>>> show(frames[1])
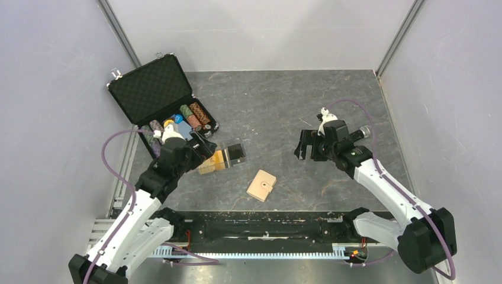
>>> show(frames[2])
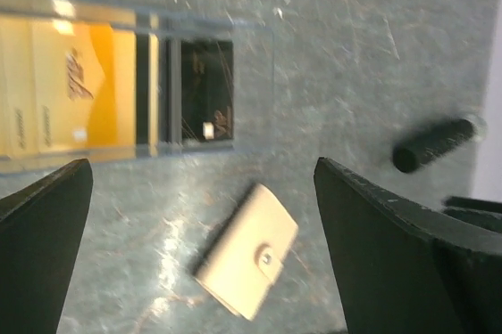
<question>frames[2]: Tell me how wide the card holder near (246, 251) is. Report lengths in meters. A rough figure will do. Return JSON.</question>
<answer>{"estimate_m": 0.11}</answer>
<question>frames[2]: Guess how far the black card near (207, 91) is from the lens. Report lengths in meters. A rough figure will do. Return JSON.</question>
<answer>{"estimate_m": 0.31}</answer>
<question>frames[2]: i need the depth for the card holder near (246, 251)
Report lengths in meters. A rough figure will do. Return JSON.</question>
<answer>{"estimate_m": 0.35}</answer>
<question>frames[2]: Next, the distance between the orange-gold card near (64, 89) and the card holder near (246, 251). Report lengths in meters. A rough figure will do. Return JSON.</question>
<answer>{"estimate_m": 0.21}</answer>
